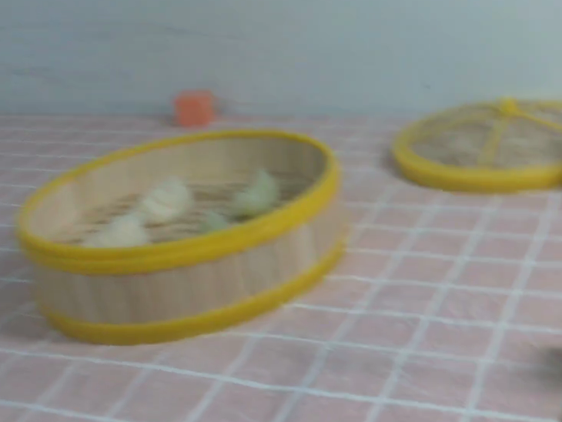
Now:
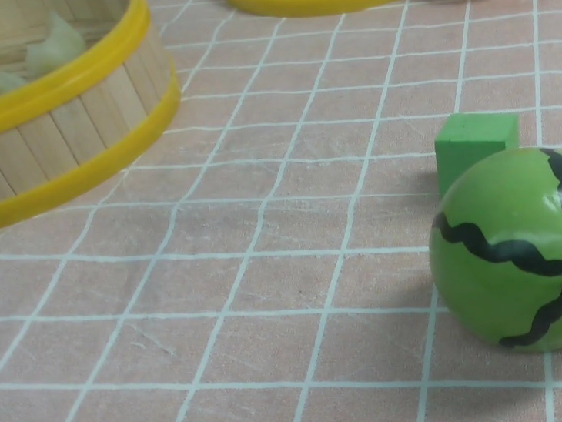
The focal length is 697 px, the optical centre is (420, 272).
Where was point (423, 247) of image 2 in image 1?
[546, 420]
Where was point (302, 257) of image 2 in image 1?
[431, 412]
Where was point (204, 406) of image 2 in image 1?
out of view
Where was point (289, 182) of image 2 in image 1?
[428, 338]
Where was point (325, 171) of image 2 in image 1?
[461, 333]
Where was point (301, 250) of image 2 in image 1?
[430, 405]
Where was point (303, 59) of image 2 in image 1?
[455, 229]
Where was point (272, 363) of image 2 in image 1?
out of view
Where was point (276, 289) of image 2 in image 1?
out of view
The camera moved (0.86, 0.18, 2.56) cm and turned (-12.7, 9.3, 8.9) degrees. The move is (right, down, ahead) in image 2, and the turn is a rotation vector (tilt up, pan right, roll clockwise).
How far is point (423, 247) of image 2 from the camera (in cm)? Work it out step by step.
Match in image 1: (546, 420)
Lens distortion: small
Corrected for the turn = (546, 420) rotated by (12.7, -9.3, -8.9) degrees = (439, 251)
Parallax in x = 439 - 423 = 16 px
Pixels from centre = 439 - 420 = 19 px
Depth = (focal length · move right - pixels from centre · move ahead) / parallax = (697 · 0.86 - 19 · 2.56) / 16 = (599.42 - 48.64) / 16 = 550.78 / 16 = 34.4 cm
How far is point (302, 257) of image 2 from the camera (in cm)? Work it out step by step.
Match in image 1: (431, 412)
Lens distortion: small
Corrected for the turn = (431, 412) rotated by (12.7, -9.3, -8.9) degrees = (327, 262)
Parallax in x = 327 - 302 = 25 px
Pixels from centre = 327 - 420 = -93 px
Depth = (focal length · move right - pixels from centre · move ahead) / parallax = (697 · 0.86 - (-93) · 2.56) / 25 = (599.42 - (-238.08)) / 25 = 837.5 / 25 = 33.5 cm
